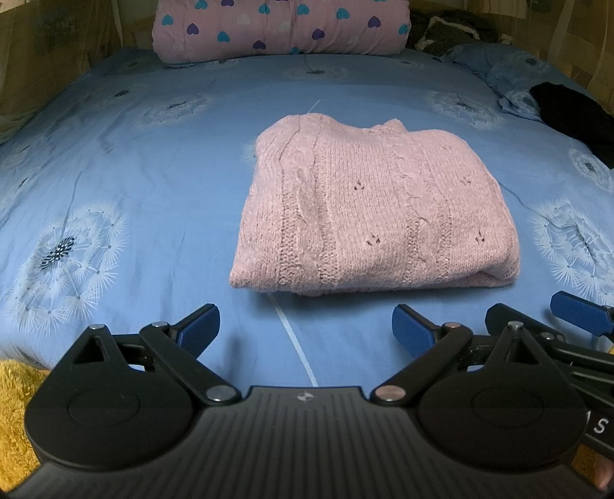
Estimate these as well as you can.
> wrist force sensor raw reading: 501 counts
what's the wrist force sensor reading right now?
501 counts
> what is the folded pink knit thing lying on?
a blue sheet
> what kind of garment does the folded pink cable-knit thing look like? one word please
sweater
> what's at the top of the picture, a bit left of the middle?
a pink pillow with hearts
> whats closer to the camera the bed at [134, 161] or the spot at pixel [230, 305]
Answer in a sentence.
In the comparison between the bed at [134, 161] and the spot at pixel [230, 305], the closer to the camera is the spot at pixel [230, 305].
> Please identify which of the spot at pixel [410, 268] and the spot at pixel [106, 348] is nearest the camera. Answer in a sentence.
Between the spot at pixel [410, 268] and the spot at pixel [106, 348], the one more in the foreground is the spot at pixel [106, 348].
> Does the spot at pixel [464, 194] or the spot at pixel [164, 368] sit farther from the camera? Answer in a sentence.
Of the spot at pixel [464, 194] and the spot at pixel [164, 368], the more distant from the viewpoint is the spot at pixel [464, 194].
